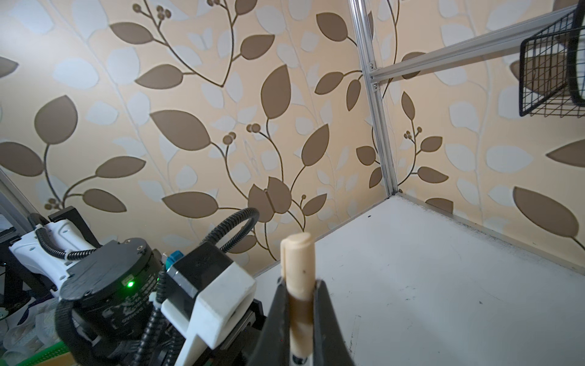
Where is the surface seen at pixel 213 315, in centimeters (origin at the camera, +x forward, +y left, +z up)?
(10.8, 4.6, -6.8)

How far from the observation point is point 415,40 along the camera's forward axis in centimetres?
53.6

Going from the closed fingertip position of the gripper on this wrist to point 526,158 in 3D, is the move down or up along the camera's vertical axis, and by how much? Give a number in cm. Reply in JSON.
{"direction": "up", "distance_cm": 8.7}

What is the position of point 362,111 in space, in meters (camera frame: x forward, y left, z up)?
(0.751, -0.230, 0.225)

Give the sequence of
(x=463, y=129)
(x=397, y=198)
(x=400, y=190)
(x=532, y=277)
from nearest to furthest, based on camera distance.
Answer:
(x=532, y=277) → (x=463, y=129) → (x=397, y=198) → (x=400, y=190)

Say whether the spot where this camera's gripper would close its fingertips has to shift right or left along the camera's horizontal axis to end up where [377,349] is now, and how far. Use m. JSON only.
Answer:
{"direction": "right", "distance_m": 0.147}

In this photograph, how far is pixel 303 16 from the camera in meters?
0.615

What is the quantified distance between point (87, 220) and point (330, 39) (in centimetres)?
85.7

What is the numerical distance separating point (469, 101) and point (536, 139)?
139mm

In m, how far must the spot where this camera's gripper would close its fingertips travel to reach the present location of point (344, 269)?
0.532

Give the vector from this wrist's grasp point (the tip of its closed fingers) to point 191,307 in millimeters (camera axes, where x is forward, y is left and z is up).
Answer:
(22, 61, -19)

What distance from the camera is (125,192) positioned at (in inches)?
22.27

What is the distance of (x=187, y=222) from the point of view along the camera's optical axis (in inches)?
25.05

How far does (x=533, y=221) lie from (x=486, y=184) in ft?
0.355

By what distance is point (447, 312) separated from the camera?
1.319ft

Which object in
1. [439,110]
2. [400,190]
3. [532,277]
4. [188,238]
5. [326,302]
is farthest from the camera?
[400,190]

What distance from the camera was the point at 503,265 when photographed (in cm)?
44.0

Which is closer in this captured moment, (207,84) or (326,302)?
(326,302)

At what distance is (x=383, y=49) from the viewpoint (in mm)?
641

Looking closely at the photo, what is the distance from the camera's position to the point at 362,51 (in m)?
0.681

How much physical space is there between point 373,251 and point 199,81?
0.663 m

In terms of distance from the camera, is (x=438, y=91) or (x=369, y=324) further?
(x=438, y=91)

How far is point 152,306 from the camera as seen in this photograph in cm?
17.0

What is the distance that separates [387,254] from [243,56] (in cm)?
66.1

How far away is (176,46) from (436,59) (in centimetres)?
64.4

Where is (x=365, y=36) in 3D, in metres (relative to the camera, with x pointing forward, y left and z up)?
(0.661, -0.211, 0.427)

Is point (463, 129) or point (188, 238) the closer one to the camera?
point (463, 129)
